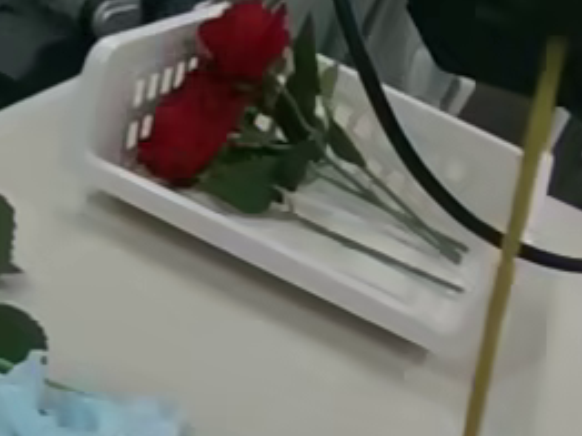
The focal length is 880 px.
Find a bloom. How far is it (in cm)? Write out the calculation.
Pixel: (247, 41)
Edge pixels: (210, 56), (287, 28)
Apparent size = √((287 - 210)² + (56 - 28)²) = 82 px
Real size ≈ 7.2 cm
Distance from the camera = focal length × real size / apparent size = 880 × 7.2 / 82 = 77.3 cm
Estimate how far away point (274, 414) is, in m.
0.568
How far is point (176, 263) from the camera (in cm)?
67.1
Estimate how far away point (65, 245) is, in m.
0.636
